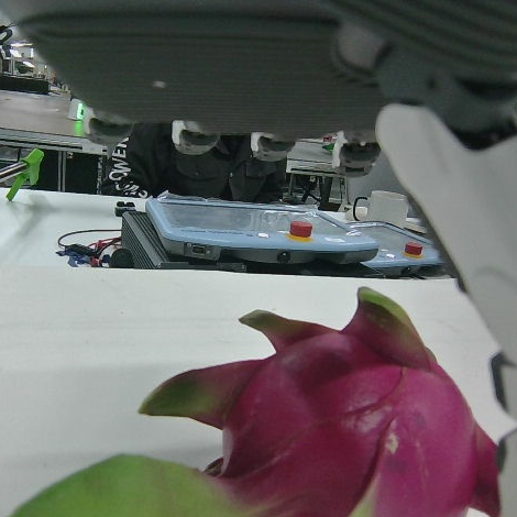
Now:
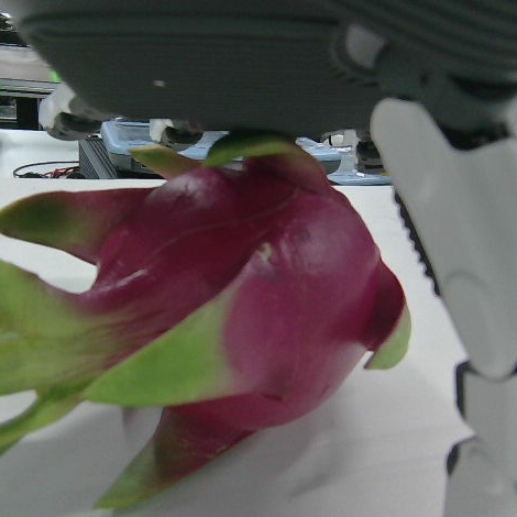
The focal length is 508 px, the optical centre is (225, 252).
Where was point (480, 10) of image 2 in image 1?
on the gripper
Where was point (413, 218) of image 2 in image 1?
on the gripper
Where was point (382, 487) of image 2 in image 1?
out of view
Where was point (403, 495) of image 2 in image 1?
out of view
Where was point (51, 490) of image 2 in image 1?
out of view
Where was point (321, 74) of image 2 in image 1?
on the gripper
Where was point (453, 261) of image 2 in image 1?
on the gripper
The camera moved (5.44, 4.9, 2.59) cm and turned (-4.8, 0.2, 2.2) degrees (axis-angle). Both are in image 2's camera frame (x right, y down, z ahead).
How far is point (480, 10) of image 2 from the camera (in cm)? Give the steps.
Same point in image 1: it moves with the camera, so can't triangulate
Depth ≈ 6.0 cm
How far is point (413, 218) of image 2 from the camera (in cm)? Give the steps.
Same point in image 1: it moves with the camera, so can't triangulate
Depth ≈ 7.9 cm
